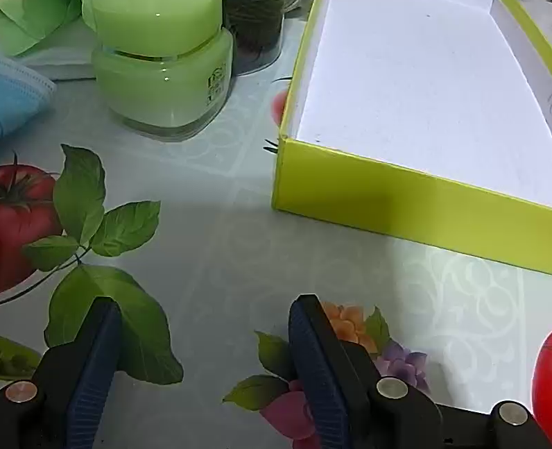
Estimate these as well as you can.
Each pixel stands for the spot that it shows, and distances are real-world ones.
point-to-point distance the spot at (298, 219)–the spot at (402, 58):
14 cm
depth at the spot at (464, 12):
30 cm
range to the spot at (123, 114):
17 cm
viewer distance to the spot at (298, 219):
16 cm
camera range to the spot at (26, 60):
18 cm
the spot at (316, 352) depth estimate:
10 cm
